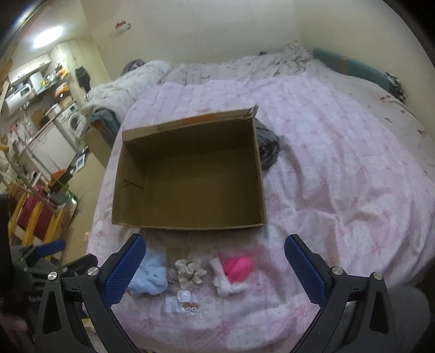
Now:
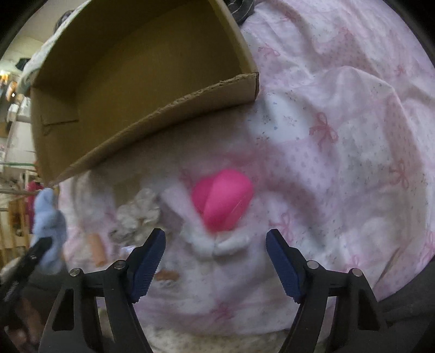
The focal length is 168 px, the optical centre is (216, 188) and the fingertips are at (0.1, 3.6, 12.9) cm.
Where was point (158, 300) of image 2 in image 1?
[180, 320]
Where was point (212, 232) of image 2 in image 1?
[231, 282]
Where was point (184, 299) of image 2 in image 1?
[200, 319]
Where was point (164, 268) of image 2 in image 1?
[192, 301]
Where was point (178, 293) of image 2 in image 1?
[197, 316]
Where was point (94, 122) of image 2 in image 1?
[158, 200]
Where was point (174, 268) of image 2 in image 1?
[198, 302]
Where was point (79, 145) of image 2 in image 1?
[140, 207]
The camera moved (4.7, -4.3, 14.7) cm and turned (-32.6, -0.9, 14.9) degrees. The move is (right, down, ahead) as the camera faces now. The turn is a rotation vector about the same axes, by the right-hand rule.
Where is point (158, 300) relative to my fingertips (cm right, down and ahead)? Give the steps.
In image 1: (180, 320)
Lens distortion: too large to triangulate
Depth ≈ 14.4 cm
Right of the camera ≈ -6.2 cm
Down from the camera ≈ 12.2 cm
Offset = (right, down, depth) − fingertips = (-6.2, 12.2, 14.4) − (0.1, 3.6, 12.9) = (-6.3, 8.6, 1.5) cm
Between the fingers? no
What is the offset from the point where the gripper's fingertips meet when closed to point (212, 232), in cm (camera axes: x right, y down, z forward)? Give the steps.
In image 1: (231, 282)
Lens distortion: too large to triangulate
Depth ≈ 11.8 cm
Right of the camera = (x − centre x) × depth ÷ focal length = (212 − 216) × 11.8 ÷ 168 = -0.3 cm
Down from the camera = (y − centre y) × depth ÷ focal length = (232 − 188) × 11.8 ÷ 168 = 3.1 cm
Offset = (right, down, depth) − fingertips = (-0.3, 3.1, 11.8) − (0.1, 3.6, 12.9) = (-0.4, -0.5, -1.1) cm
Between the fingers? yes
